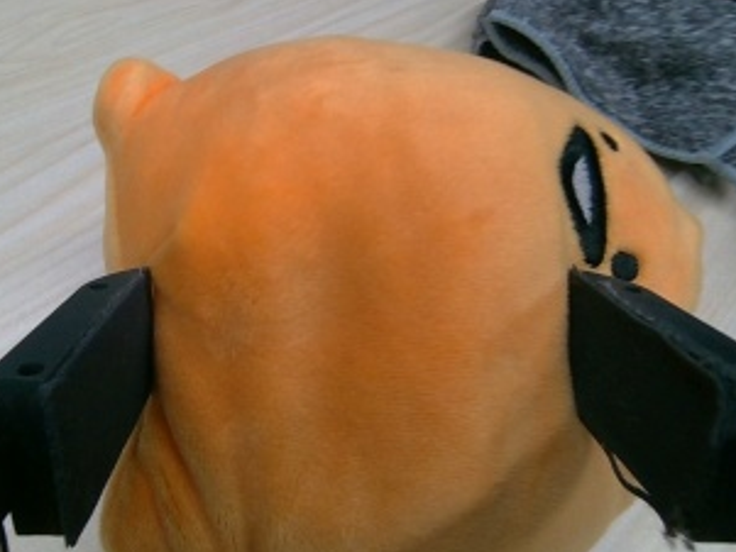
[INFO] the toy at x=365, y=311 z-depth: 8.4 centimeters.
[INFO] camera-to-spot at pixel x=265, y=348 distance: 8.3 centimeters.
[INFO] depth of the spot at pixel x=541, y=374: 8.8 centimeters.
